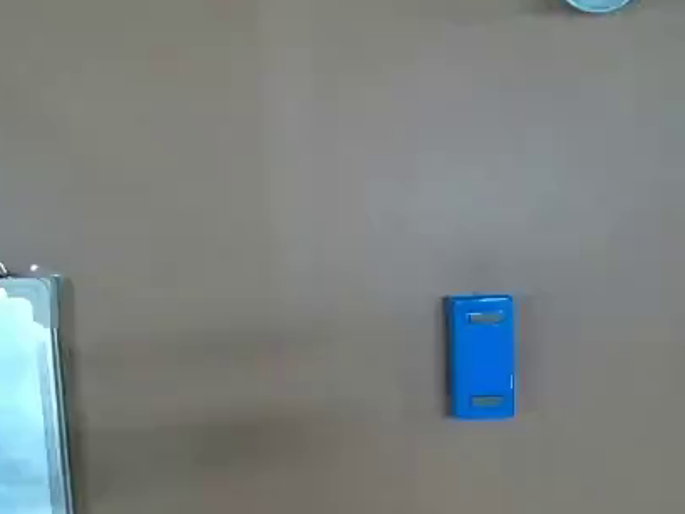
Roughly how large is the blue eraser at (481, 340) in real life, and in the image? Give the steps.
Real span ≈ 10.8 cm
Edges: (481, 295), (481, 419)
Span in pixels = 419 - 295 = 124 px
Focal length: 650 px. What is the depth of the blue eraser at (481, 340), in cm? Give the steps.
Distance = focal length × real span / span in pixels = 650 × 10.8 / 124 = 56.6 cm
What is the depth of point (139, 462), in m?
0.602
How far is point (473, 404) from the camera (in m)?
0.564
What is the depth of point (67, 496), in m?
0.595
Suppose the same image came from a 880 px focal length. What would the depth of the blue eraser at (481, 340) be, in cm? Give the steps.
Distance = focal length × real span / span in pixels = 880 × 10.8 / 124 = 76.6 cm
